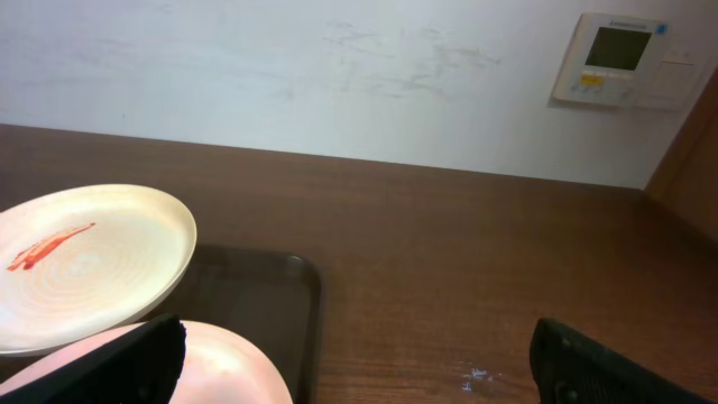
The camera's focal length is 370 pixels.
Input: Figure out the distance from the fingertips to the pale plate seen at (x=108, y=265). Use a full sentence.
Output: The gap from the gripper tips to the pale plate seen at (x=108, y=265) is around 31.4 cm.
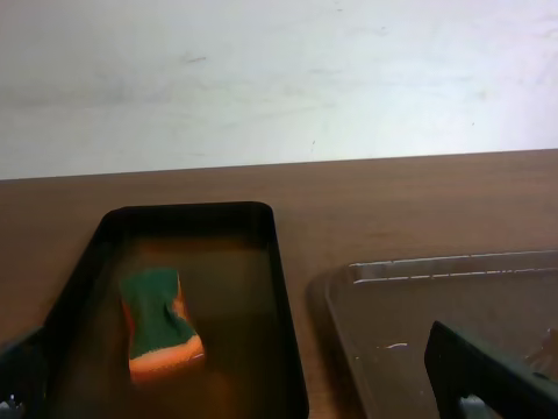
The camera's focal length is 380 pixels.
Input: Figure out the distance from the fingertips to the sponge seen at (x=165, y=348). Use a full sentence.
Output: The gap from the gripper tips to the sponge seen at (x=165, y=348) is around 20.0 cm.
